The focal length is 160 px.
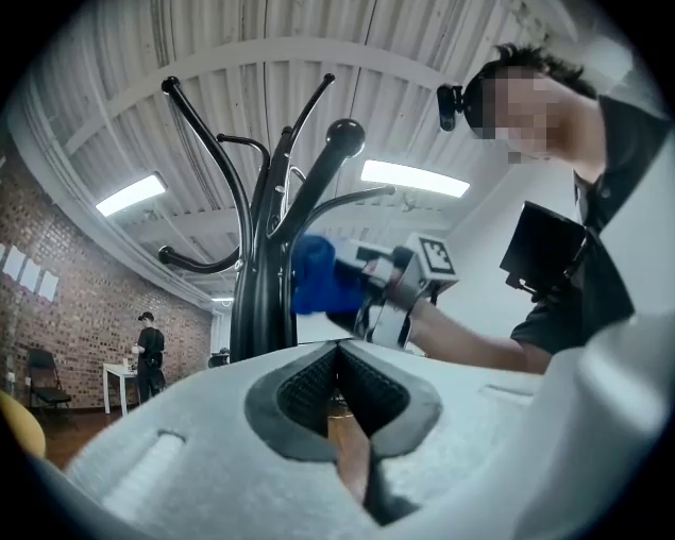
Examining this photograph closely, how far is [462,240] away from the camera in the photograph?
2.406 meters

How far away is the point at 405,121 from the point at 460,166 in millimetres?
1173

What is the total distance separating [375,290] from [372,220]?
2.233 meters

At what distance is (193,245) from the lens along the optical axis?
7.518 feet

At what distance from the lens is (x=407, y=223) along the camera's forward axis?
7.680 ft

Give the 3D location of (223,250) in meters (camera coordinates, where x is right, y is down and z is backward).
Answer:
(-2.145, -0.359, -2.641)

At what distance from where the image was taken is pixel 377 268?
0.178m

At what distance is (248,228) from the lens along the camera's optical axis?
147mm

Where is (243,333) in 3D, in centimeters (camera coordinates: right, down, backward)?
(-7.6, 5.2, -11.5)

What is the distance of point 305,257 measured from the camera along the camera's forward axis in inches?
6.87

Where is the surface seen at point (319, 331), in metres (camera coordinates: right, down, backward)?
(-0.556, 1.896, -4.781)

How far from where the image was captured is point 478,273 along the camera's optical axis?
216.0cm

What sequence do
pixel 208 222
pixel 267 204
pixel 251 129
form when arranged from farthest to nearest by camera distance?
pixel 208 222, pixel 251 129, pixel 267 204

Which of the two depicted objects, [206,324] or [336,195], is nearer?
[336,195]

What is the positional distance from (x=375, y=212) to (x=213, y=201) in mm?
2308

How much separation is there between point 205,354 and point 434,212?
21.191ft

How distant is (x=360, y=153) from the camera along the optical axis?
1.529m

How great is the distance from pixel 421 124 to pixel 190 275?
461.1 centimetres

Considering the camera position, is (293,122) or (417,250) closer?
(417,250)

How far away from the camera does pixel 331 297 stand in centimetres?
18.1

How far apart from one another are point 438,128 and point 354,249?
2141mm

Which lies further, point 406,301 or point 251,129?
point 251,129

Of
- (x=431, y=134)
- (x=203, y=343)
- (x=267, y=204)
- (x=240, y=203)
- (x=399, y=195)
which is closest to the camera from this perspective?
(x=240, y=203)
